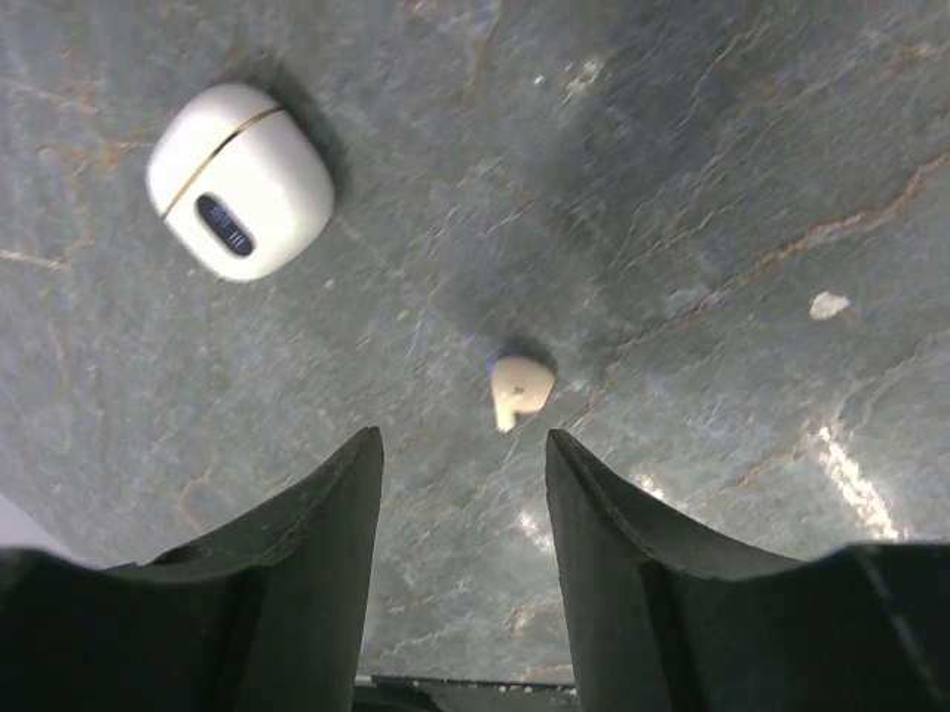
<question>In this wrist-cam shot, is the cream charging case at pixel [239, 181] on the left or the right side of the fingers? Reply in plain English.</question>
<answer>Left!</answer>
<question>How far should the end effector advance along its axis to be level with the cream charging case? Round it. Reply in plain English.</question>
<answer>Around 4 cm forward.</answer>
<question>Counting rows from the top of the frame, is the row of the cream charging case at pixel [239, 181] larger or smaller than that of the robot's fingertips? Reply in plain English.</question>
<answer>The row number is smaller for the cream charging case at pixel [239, 181].</answer>
